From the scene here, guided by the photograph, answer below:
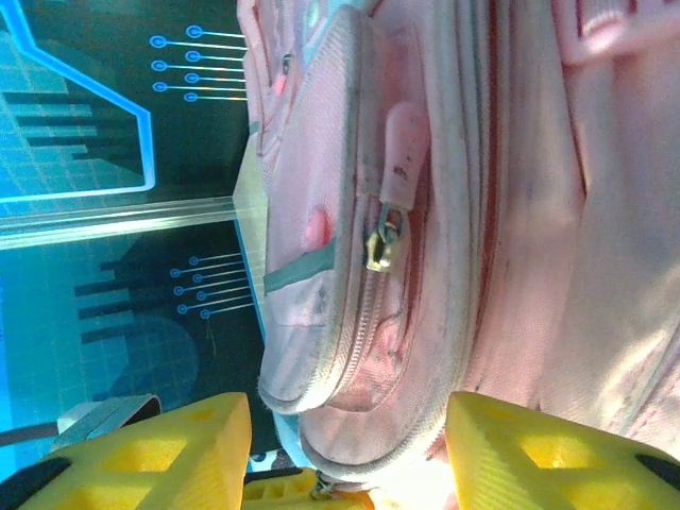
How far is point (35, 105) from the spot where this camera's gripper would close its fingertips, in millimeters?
603

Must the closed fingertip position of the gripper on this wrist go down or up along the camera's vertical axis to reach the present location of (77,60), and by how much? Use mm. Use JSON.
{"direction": "up", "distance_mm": 259}

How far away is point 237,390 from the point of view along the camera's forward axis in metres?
0.783

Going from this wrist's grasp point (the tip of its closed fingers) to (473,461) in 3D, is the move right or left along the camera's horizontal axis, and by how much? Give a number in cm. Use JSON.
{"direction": "right", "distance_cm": 2.3}

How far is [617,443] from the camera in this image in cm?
6.6

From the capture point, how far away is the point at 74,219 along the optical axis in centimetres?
75.1

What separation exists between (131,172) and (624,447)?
76.2 cm

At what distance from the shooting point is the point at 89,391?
2.299ft

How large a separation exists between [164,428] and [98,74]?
551 millimetres

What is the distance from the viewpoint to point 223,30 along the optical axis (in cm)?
48.0

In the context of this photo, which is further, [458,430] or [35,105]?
[35,105]

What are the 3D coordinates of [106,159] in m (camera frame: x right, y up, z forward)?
(-0.365, 0.154, 0.641)

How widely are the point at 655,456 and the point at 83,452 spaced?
8.9 cm

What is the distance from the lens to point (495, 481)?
6.5cm

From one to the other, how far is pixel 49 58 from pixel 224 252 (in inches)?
18.11

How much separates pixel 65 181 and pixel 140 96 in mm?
234

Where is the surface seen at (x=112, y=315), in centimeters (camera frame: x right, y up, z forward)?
(-41.6, -10.1, 74.9)

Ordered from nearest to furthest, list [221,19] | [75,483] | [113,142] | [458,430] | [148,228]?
[75,483]
[458,430]
[221,19]
[113,142]
[148,228]

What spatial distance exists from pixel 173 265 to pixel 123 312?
12.5cm

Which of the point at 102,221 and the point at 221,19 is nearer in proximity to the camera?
the point at 221,19

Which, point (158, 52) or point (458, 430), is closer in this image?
point (458, 430)

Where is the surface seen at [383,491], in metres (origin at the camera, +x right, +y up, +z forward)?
(0.017, -0.098, 0.174)

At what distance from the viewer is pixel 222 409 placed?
3.17 inches

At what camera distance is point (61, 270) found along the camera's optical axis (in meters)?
0.743

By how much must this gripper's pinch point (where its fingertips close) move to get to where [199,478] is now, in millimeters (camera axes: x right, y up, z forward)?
(-24, 0, -29)

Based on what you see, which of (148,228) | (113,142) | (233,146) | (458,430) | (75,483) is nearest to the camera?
(75,483)

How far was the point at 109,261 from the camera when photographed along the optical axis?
2.539 feet
